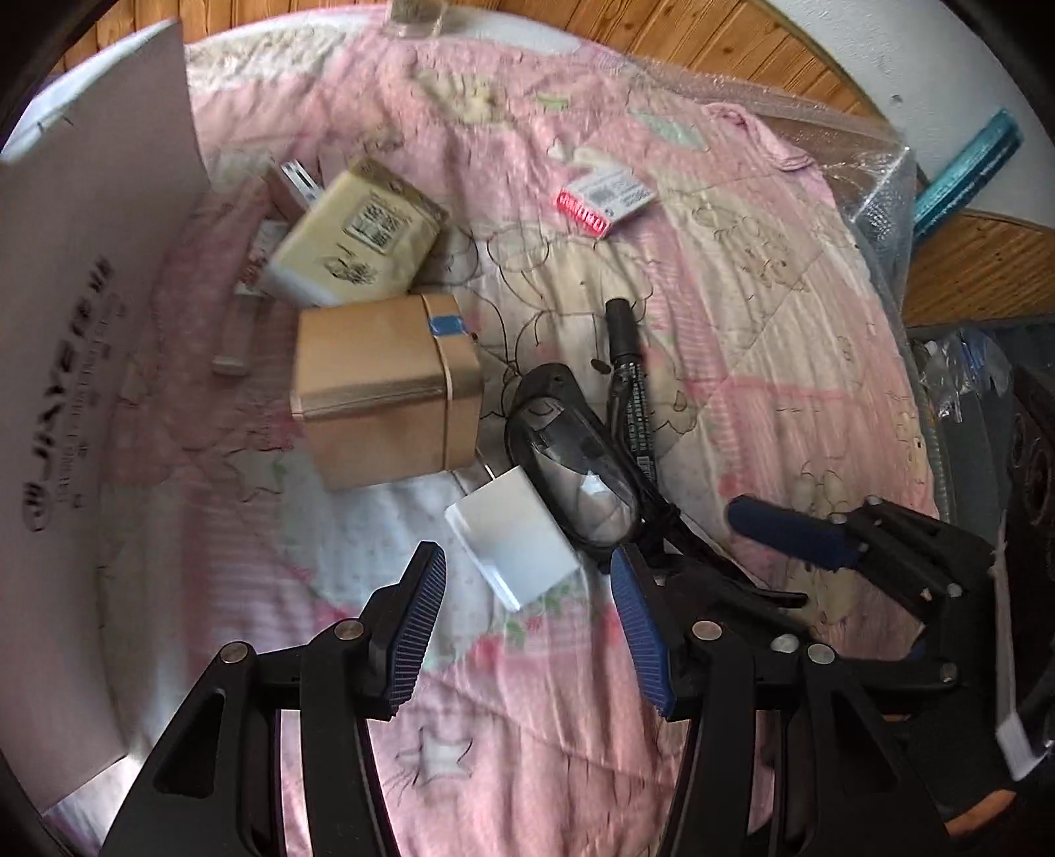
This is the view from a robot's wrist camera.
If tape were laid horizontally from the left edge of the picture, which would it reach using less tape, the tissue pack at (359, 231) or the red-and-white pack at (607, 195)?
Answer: the tissue pack
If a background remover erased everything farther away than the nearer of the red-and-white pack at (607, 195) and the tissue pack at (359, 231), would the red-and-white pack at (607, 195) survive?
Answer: no
